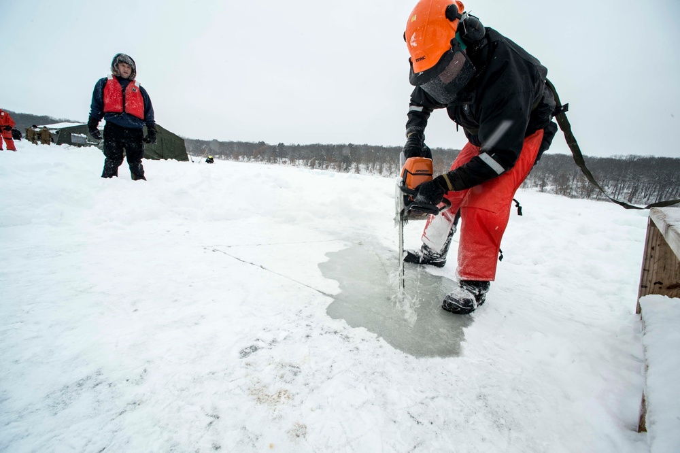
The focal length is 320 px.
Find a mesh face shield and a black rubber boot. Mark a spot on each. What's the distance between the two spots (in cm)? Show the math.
Mesh face shield: pixel (446, 75), depth ≈ 141.2 cm
Black rubber boot: pixel (466, 296), depth ≈ 138.7 cm
Gap across the image ≈ 98.8 cm
Depth gap = 141.2 − 138.7 = 2.5 cm
Distance = √(gap across the image² + depth gap²) = √(98.8² + 2.5²) = 98.8 cm
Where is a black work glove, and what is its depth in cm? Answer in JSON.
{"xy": [434, 190], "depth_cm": 146.2}
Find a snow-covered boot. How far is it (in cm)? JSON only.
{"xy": [430, 253], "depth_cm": 194.0}
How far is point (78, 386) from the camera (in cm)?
83.1
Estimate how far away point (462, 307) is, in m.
1.365
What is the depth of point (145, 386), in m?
0.848
